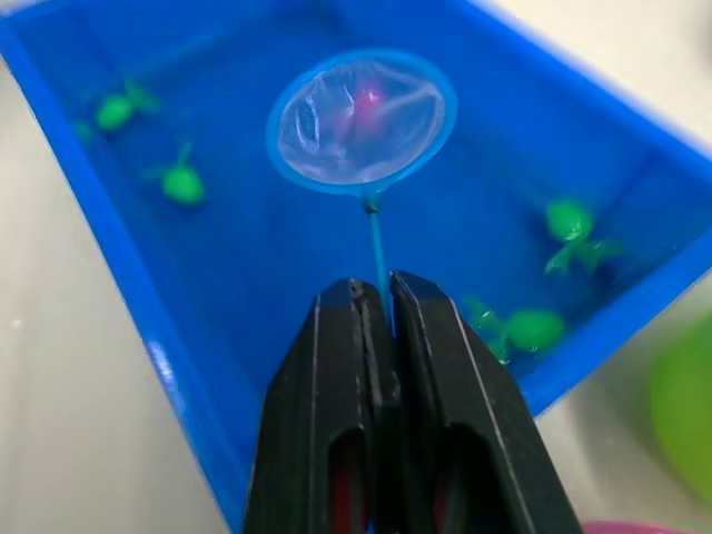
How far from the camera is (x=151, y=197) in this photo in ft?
0.786

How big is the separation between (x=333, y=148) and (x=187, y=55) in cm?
16.8

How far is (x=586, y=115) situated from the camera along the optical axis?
0.610 ft

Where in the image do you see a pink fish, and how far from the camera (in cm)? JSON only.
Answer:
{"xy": [369, 100], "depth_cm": 17.7}

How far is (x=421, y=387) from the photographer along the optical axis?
6.2 centimetres

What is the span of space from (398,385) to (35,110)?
0.212 meters

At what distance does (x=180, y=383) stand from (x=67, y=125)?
133 mm

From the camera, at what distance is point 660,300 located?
5.38 inches

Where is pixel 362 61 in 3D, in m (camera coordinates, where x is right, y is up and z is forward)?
(0.003, 0.084, 0.180)

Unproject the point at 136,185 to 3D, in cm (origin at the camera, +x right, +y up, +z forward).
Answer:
(-12.3, 4.4, 24.3)

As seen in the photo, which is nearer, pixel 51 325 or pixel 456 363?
pixel 456 363

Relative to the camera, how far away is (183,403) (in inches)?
4.83

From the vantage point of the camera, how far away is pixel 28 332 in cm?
23.4

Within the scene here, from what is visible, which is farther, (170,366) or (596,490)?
(596,490)

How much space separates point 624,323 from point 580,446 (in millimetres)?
79

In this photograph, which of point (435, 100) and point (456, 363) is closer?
point (456, 363)

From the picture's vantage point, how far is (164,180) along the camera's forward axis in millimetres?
242

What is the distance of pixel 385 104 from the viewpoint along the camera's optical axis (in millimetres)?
175
